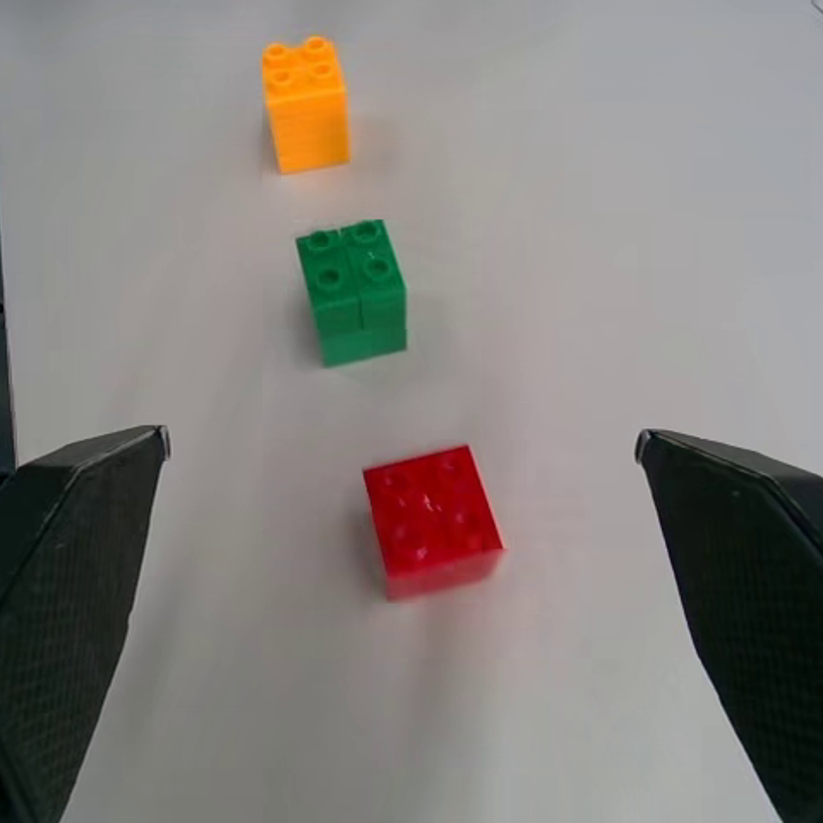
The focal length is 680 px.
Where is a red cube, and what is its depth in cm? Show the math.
Position in the image: (431, 510)
Edge pixels: (417, 458), (448, 586)
Size in the image = sqrt((448 - 417)^2 + (586 - 458)^2) = 132 px
Real size ≈ 3.6 cm
Depth = focal length * real size / size in the image = 680 * 3.6 / 132 = 18.5 cm
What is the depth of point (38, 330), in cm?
25.4
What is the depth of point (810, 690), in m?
0.065
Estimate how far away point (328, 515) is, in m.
0.210
